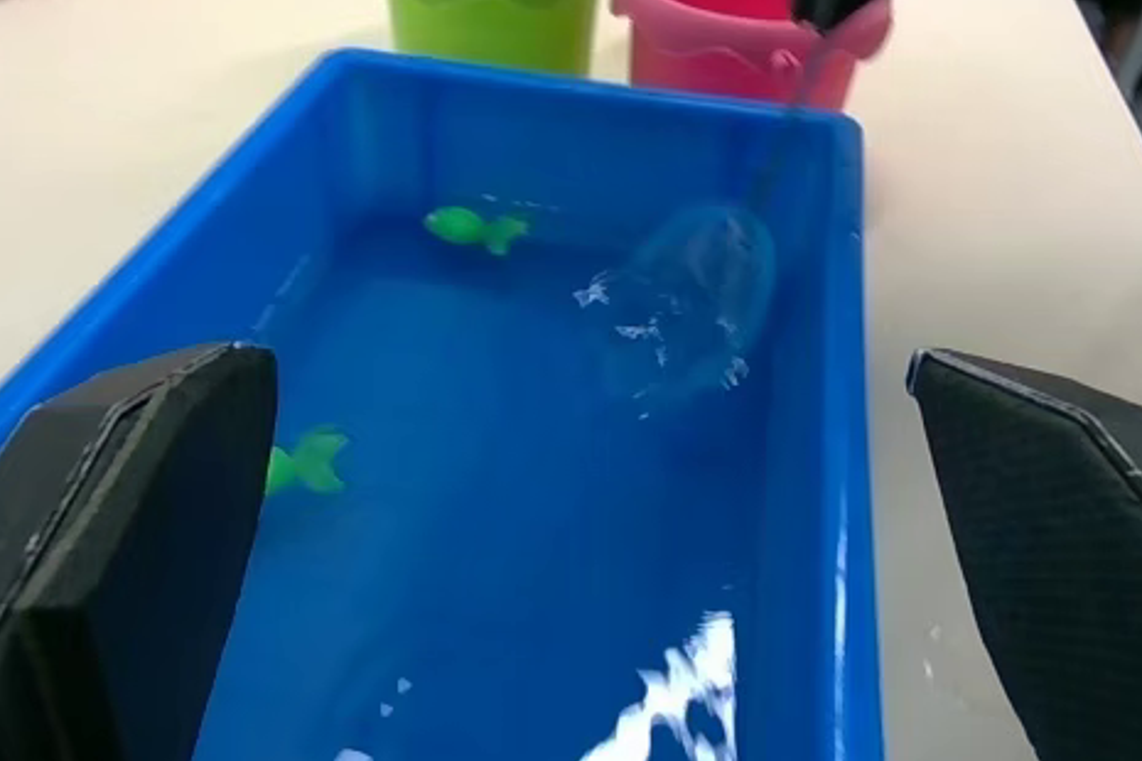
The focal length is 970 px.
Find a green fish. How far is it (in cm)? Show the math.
Pixel: (453, 224)
Opposite edges: (423, 221), (515, 238)
Apparent size = √((515 - 423)² + (238 - 221)²) = 94 px
True size ≈ 3.7 cm
Depth = focal length × true size / apparent size = 970 × 3.7 / 94 = 38.2 cm
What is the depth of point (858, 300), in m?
0.258
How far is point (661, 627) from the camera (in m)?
0.244
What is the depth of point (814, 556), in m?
0.201
